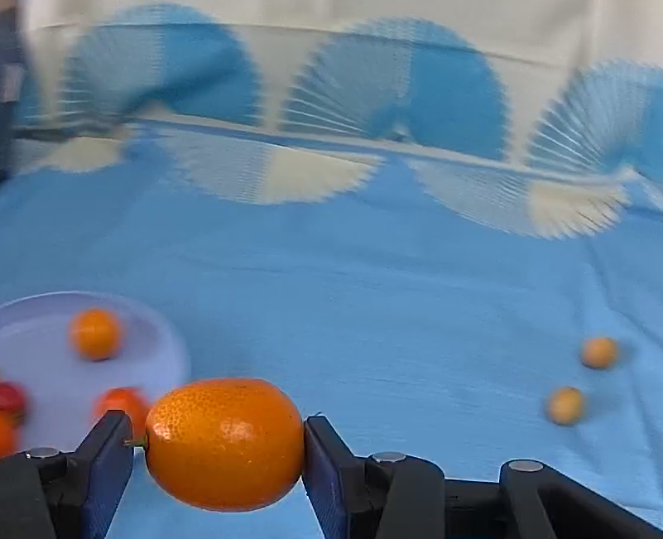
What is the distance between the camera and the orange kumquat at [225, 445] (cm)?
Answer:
11.6cm.
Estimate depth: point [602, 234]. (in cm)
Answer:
60.9cm.
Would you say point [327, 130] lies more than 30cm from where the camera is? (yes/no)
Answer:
Yes.
